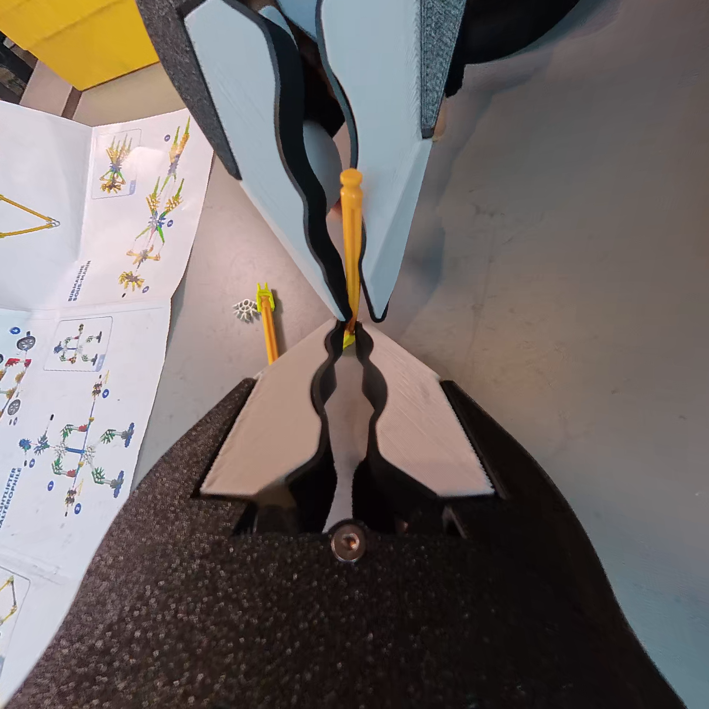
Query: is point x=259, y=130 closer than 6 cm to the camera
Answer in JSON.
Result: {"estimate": false}
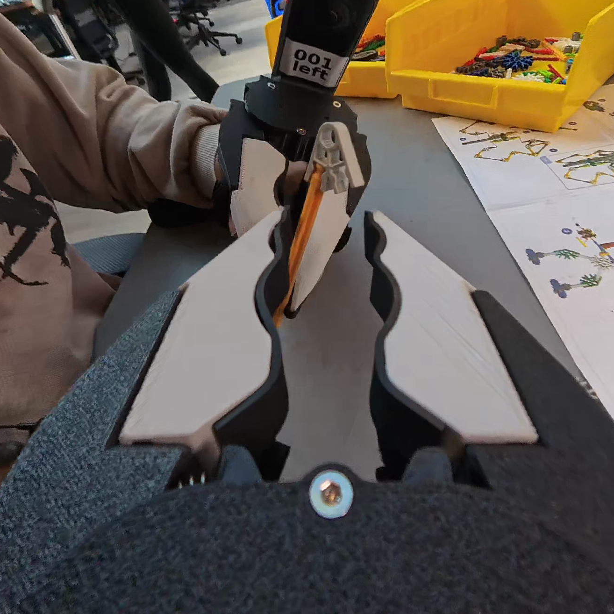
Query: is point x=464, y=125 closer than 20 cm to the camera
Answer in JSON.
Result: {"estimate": false}
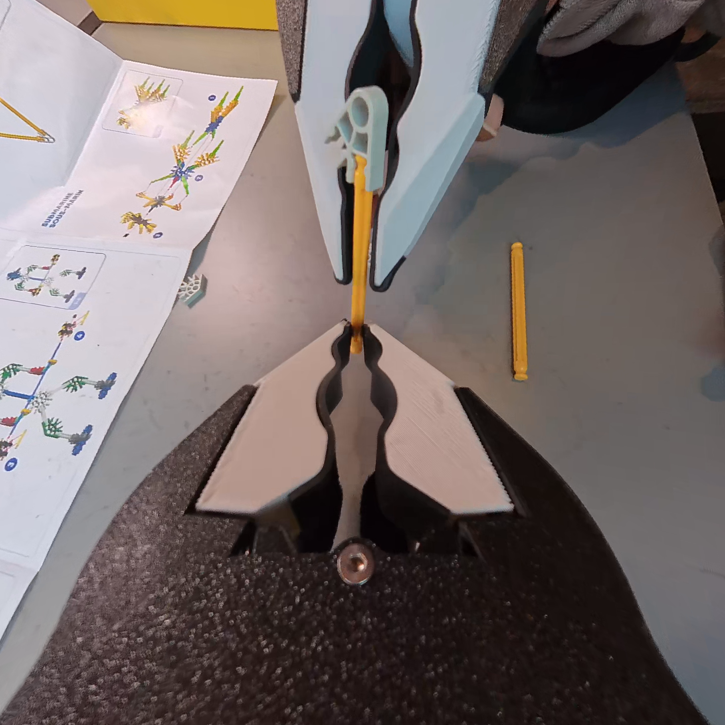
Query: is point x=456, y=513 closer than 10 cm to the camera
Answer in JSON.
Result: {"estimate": true}
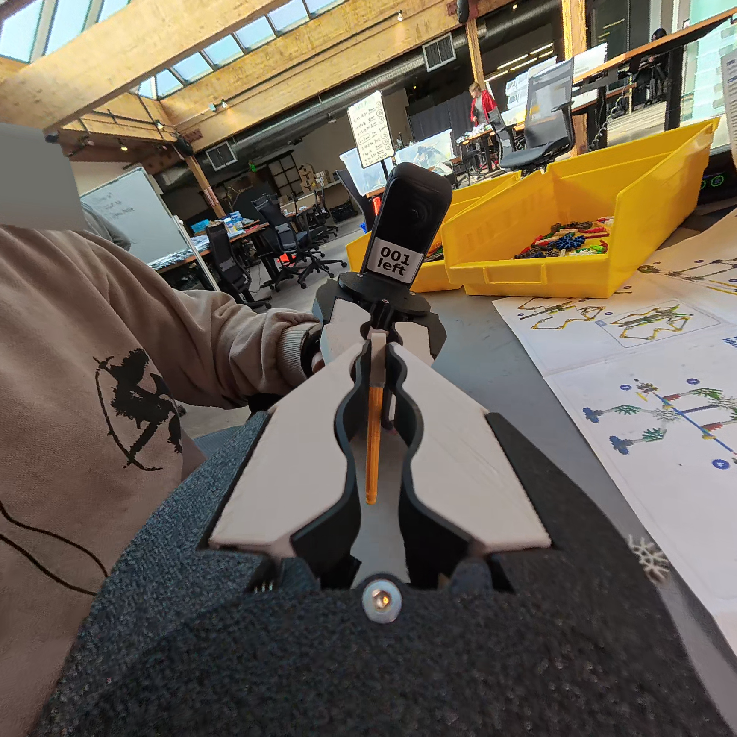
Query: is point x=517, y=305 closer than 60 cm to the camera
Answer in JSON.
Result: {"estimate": true}
